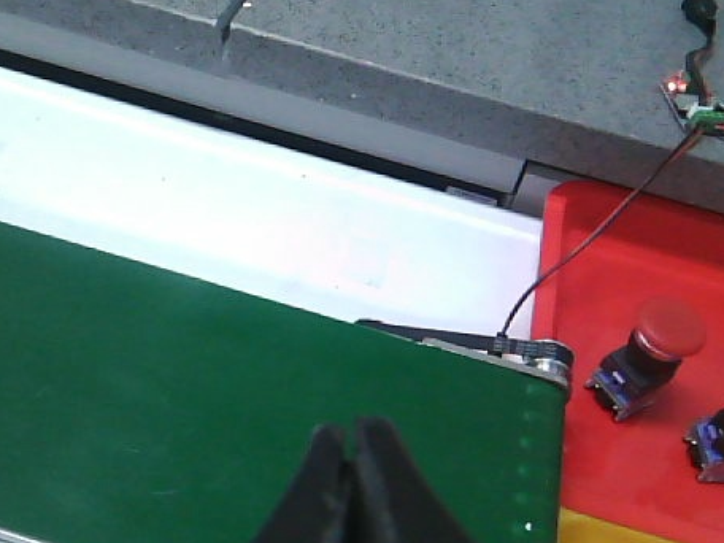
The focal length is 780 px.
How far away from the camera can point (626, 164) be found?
516 millimetres

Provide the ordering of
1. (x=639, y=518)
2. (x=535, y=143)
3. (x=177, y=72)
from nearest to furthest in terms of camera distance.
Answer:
(x=639, y=518) < (x=535, y=143) < (x=177, y=72)

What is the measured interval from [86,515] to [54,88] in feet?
1.258

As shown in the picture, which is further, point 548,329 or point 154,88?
point 154,88

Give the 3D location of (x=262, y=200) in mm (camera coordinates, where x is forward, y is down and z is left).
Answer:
(551, -50, 70)

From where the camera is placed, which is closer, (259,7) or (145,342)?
(145,342)

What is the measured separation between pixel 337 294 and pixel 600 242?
0.202 m

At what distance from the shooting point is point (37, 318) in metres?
0.375

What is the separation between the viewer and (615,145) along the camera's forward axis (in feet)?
1.665

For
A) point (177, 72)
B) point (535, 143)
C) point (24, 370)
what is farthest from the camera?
point (177, 72)

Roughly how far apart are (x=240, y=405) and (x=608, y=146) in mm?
297

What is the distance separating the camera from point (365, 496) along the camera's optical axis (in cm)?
9.2

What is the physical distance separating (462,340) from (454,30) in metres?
0.246

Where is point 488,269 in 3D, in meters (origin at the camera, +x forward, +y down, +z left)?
(0.540, -0.002, -0.087)

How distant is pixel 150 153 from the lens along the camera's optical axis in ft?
1.855

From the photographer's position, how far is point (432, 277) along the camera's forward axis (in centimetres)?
52.8

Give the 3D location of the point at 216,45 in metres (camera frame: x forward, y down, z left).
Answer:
(0.526, -0.152, 0.098)

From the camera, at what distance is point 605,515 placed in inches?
15.68

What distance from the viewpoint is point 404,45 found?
0.528 meters

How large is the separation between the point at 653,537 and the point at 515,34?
34.4 cm

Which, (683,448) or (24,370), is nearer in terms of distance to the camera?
(24,370)

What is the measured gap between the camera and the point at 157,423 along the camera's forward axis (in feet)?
1.150

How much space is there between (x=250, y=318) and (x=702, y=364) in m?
0.300
